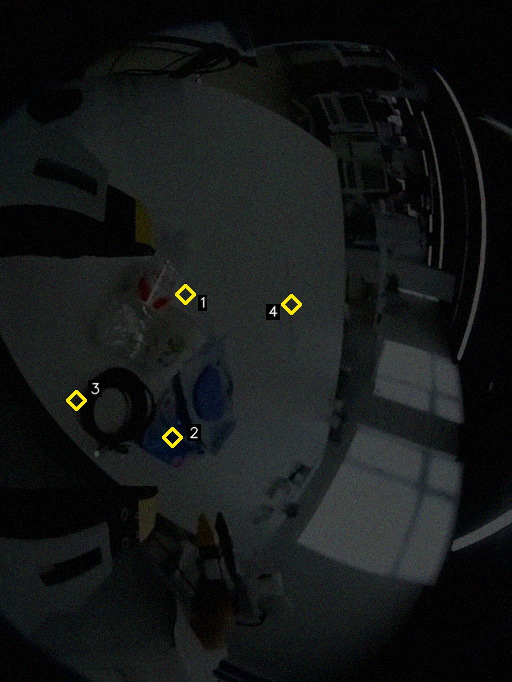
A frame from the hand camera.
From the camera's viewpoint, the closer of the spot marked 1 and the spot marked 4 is the spot marked 1.
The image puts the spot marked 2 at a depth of 33 centimeters.
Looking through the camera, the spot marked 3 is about 22 centimeters away.
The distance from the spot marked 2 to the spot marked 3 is 16 centimeters.
